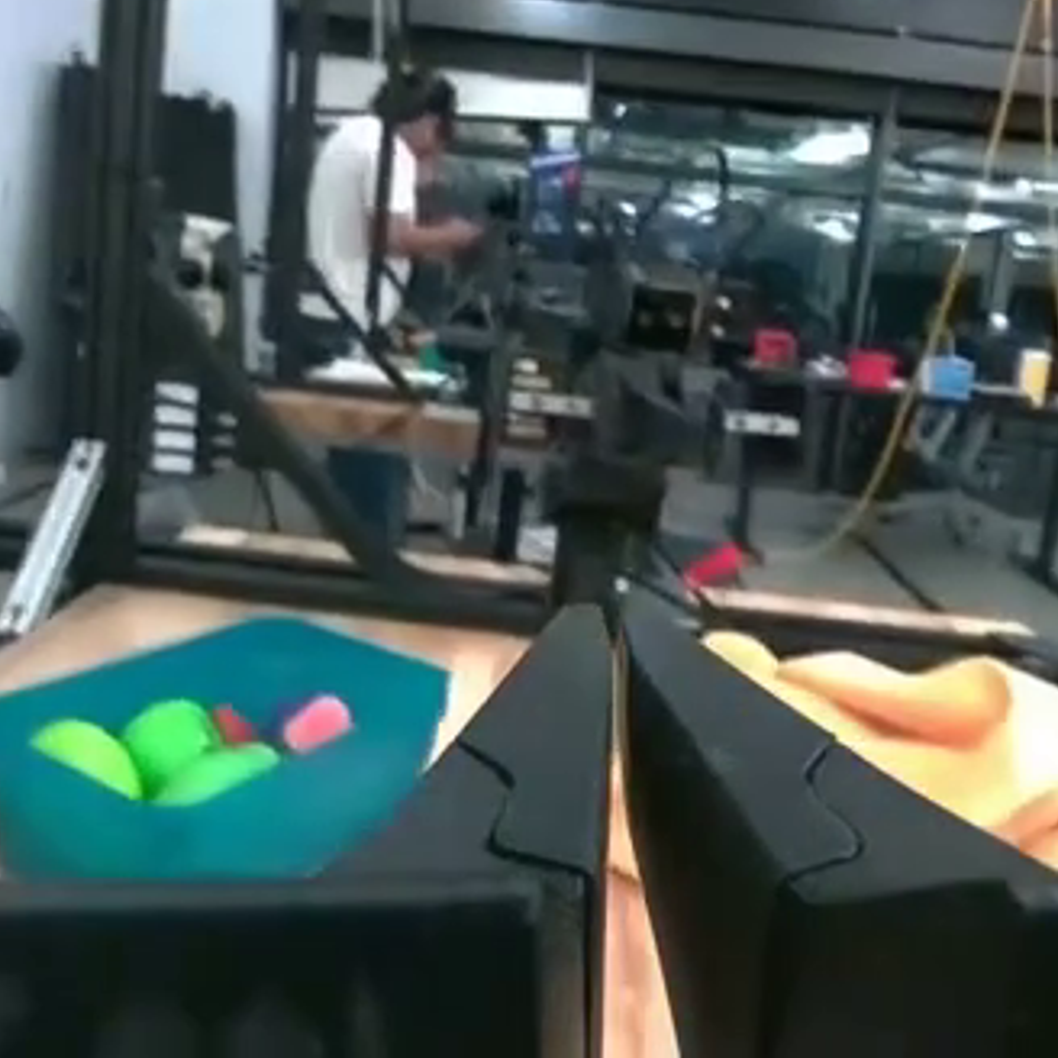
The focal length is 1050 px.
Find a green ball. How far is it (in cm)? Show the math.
Pixel: (72, 740)
Edges: (42, 726), (137, 774)
Size in pixels = sqrt((137 - 42)^2 + (774 - 726)^2) = 106 px
Real size: about 4.5 cm
Depth = focal length * real size / size in pixels = 1050 * 4.5 / 106 = 44.6 cm
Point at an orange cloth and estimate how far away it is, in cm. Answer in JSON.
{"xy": [1017, 756], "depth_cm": 49.4}
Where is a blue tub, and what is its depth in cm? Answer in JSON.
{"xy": [79, 833], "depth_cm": 38.6}
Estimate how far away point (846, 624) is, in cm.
82.7
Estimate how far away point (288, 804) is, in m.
0.416
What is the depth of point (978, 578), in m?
4.453
